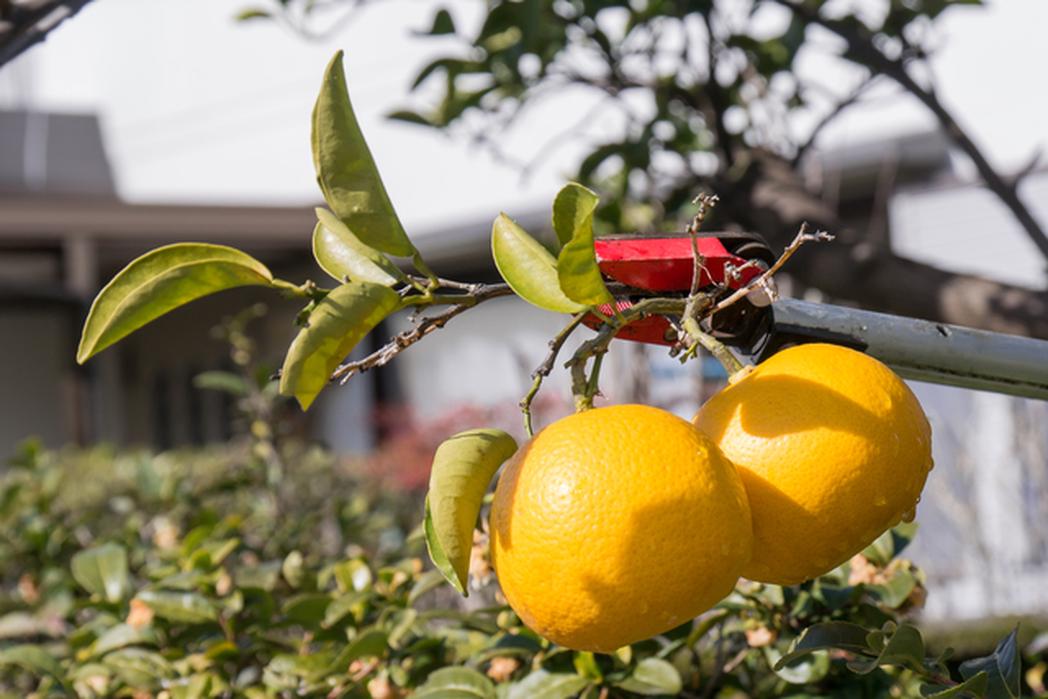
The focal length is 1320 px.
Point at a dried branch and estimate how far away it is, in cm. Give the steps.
Position in the image: (418, 333)
Edge pixels: (331, 380), (508, 285)
Size in the image = sqrt((508 - 331)**2 + (380 - 285)**2) = 201 px
Physical size ~ 6.8 cm
Distance = focal length * physical size / size in the image = 1320 * 6.8 / 201 = 44.7 cm
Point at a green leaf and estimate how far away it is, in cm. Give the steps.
Position in the image: (352, 169)
Edge pixels: (328, 66), (382, 251)
Size in the image = sqrt((382 - 328)**2 + (251 - 66)**2) = 193 px
Physical size ~ 6.6 cm
Distance = focal length * physical size / size in the image = 1320 * 6.6 / 193 = 45.1 cm
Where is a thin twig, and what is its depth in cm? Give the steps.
Position in the image: (773, 267)
Edge pixels: (703, 316), (824, 231)
Size in the image = sqrt((824 - 703)**2 + (316 - 231)**2) = 148 px
Physical size ~ 5.0 cm
Distance = focal length * physical size / size in the image = 1320 * 5.0 / 148 = 44.6 cm
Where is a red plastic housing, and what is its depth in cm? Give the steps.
Position in the image: (662, 274)
Edge pixels: (583, 321), (758, 267)
Size in the image = sqrt((758 - 583)**2 + (321 - 267)**2) = 183 px
Physical size ~ 6.6 cm
Distance = focal length * physical size / size in the image = 1320 * 6.6 / 183 = 47.6 cm
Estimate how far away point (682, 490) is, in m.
0.439
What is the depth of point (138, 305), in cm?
44.9
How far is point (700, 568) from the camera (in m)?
0.438
